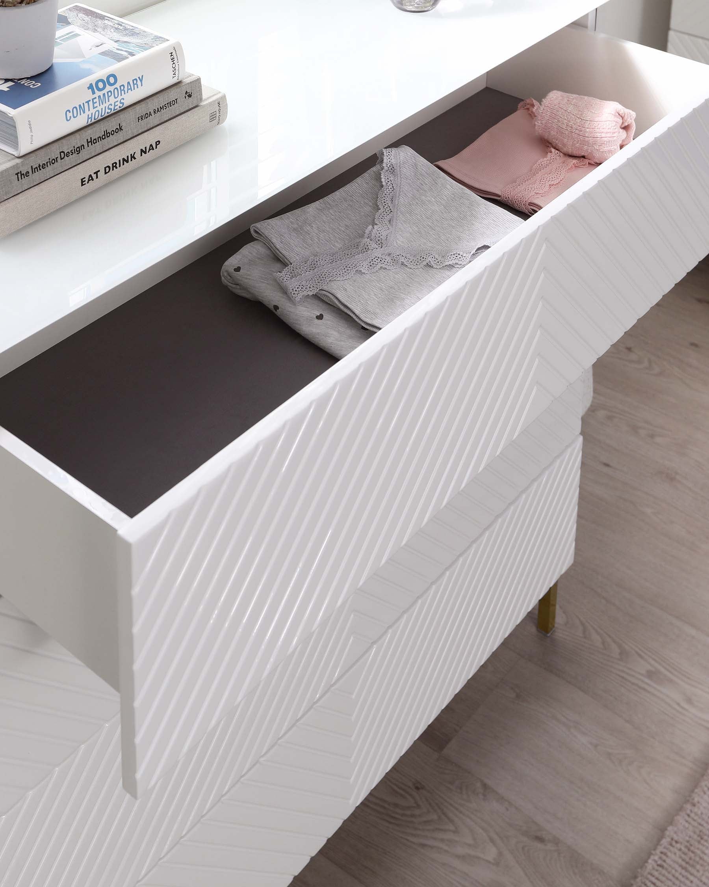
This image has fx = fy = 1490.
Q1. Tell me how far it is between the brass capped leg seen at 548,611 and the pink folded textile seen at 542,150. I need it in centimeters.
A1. The direct distance between the brass capped leg seen at 548,611 and the pink folded textile seen at 542,150 works out to 62cm.

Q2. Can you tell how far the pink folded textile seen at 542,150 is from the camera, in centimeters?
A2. In camera coordinates, the pink folded textile seen at 542,150 has a depth of 168cm.

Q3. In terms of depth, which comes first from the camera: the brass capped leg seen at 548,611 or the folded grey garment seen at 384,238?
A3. Looking at the brass capped leg seen at 548,611 and the folded grey garment seen at 384,238, what sits nearer the lens is the folded grey garment.

